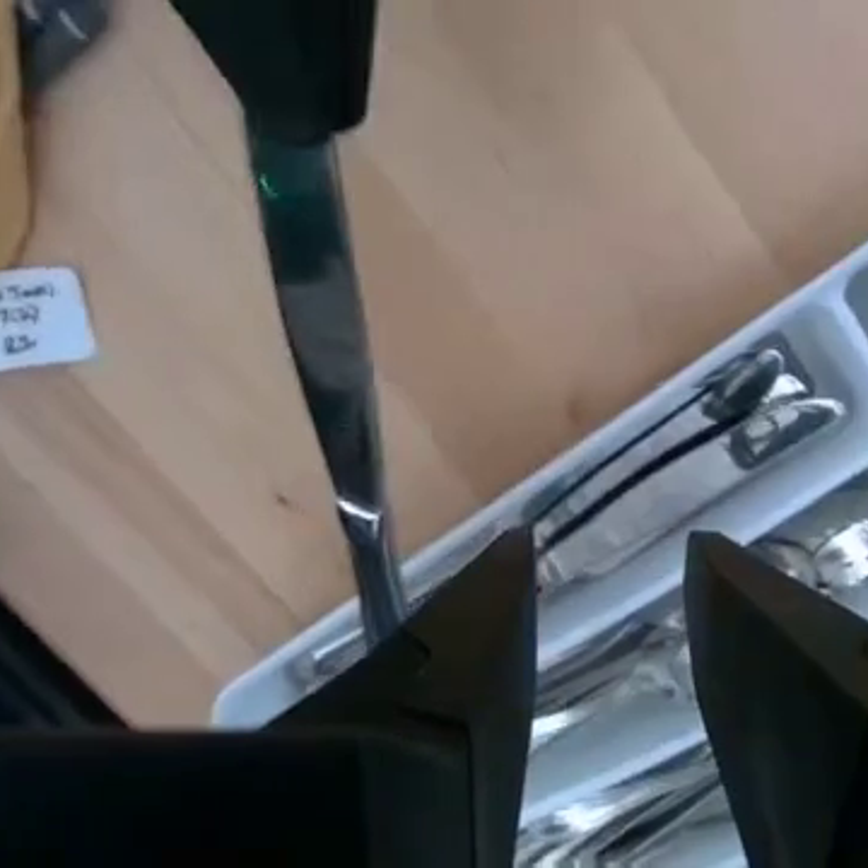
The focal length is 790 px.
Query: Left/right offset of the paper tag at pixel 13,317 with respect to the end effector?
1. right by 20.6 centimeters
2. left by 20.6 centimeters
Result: 2.
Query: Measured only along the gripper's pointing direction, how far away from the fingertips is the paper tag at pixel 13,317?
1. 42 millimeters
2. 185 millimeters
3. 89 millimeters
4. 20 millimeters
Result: 2.
